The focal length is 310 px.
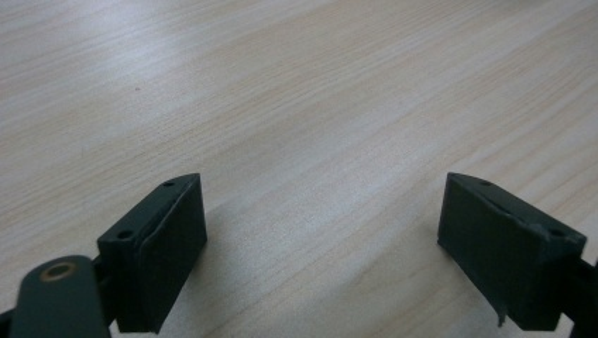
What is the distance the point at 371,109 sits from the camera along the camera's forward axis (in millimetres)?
132

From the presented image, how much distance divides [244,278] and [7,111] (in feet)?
0.414

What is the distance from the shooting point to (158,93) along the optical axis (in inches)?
5.33

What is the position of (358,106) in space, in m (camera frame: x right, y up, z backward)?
(0.026, 0.027, -0.133)

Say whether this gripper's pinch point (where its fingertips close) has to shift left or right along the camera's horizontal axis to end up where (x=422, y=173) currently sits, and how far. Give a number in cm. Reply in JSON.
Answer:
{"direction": "right", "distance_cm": 3.8}

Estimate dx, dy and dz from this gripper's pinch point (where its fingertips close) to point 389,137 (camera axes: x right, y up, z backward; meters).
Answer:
(0.027, 0.021, -0.011)

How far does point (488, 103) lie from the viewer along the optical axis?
0.442 feet

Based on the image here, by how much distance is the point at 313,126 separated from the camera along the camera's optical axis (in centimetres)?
12.7

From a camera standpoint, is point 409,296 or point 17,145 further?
point 17,145

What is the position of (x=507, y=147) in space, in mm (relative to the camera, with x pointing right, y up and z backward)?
(84, 9, -123)

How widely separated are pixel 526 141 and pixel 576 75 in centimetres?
5.3

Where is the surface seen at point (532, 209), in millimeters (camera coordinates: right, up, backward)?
(52, -9, -67)

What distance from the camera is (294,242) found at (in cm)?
10.3

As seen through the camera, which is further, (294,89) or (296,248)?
(294,89)

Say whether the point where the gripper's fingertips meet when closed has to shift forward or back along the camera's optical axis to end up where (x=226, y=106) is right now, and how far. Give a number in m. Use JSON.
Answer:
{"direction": "forward", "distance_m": 0.019}

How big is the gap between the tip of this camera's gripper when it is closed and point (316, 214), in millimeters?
11

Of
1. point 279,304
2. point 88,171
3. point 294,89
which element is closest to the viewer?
point 279,304

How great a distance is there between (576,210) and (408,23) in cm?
11.4

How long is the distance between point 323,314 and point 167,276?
1.91 inches

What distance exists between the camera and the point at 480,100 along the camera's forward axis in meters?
0.135

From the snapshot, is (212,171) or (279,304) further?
(212,171)

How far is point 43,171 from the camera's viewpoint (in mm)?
116

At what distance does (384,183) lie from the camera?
0.115 metres

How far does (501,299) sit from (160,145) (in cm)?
12.1

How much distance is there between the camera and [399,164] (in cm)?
11.9

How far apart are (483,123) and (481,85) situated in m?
0.023

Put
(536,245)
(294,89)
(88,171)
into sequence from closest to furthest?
(536,245) < (88,171) < (294,89)
